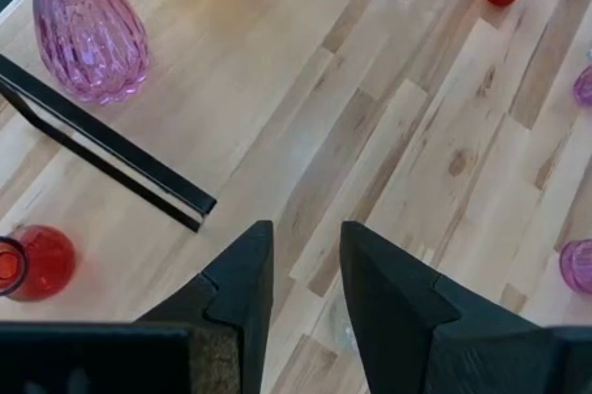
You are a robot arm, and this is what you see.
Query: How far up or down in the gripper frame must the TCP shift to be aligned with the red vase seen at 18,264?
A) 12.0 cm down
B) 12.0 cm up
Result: A
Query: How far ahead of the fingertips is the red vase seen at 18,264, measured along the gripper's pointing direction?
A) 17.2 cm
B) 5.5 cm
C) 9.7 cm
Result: A
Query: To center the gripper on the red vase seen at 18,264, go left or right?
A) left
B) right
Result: A
